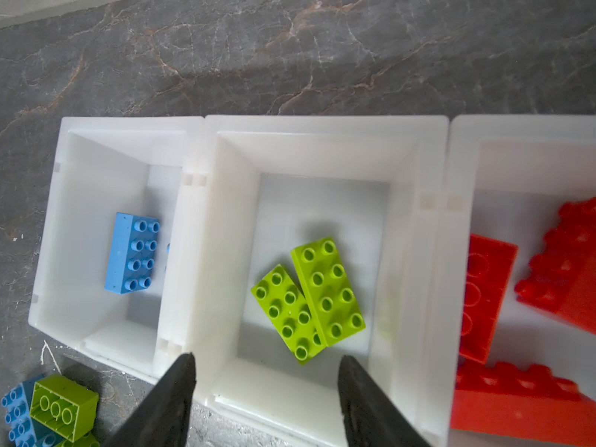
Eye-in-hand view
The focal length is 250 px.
- If the picture were mirrored top-to-bottom, would the blue brick @ (135, 236) then sit nearer the bottom edge than the narrow lime green lego @ (63, 408)?
(A) yes
(B) no
- (A) yes
- If objects in the photo were listed from top to bottom, which of the green brick @ (276, 292) or the narrow lime green lego @ (63, 408) would come earlier?
(A) the narrow lime green lego
(B) the green brick
- (B) the green brick
- If the photo were rotated 90 degrees counterclockwise, would the narrow lime green lego @ (63, 408) appear above or below the green brick @ (276, 292)?
(A) above
(B) below
- (B) below
- Reading the image from right to left, which do you come to first, the green brick @ (276, 292) or the blue brick @ (135, 236)?
(A) the blue brick
(B) the green brick
- (B) the green brick
- When packing items in order from the camera's right side to its left side, would the gripper be packed after the blue brick @ (135, 236)?
(A) no
(B) yes
- (A) no
- Would a rule saying the gripper must be to the right of the narrow lime green lego @ (63, 408), in the camera's view, be satisfied?
(A) no
(B) yes
- (B) yes
